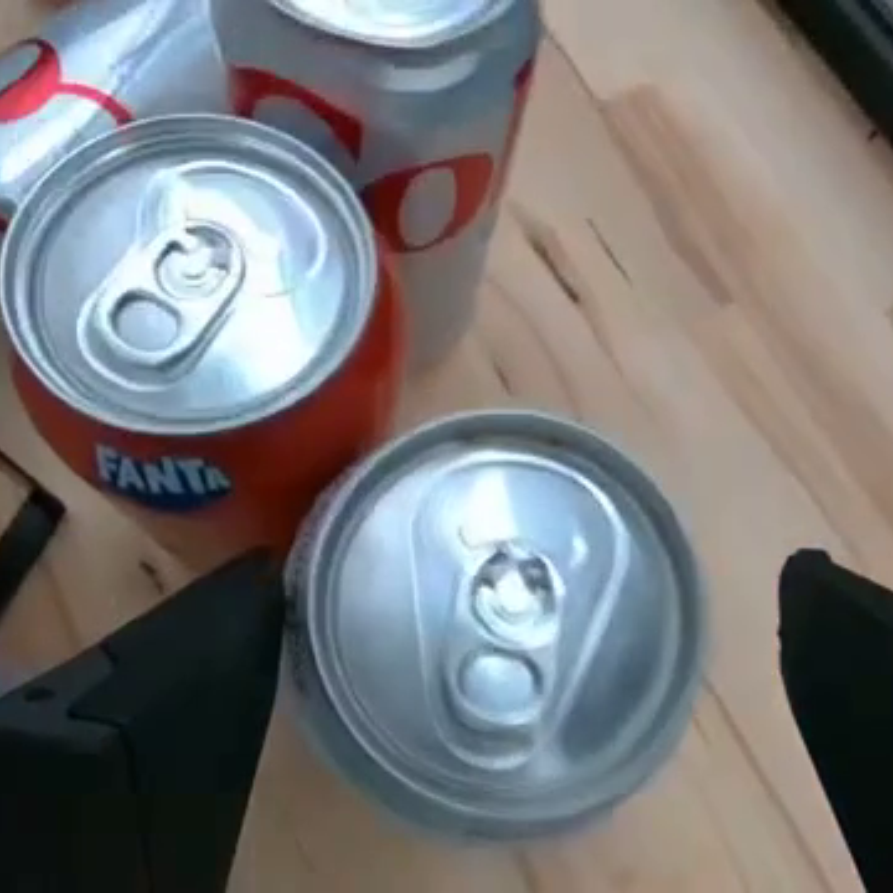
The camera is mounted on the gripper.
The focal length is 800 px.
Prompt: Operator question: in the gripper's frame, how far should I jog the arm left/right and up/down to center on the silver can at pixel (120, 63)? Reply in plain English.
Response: To center the silver can at pixel (120, 63) on the tool axis, the gripper moves 9.1 centimetres left and 7.5 centimetres up.

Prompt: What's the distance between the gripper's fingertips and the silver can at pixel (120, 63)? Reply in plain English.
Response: The silver can at pixel (120, 63) lies roughly 16.2 centimetres from the fingertips.

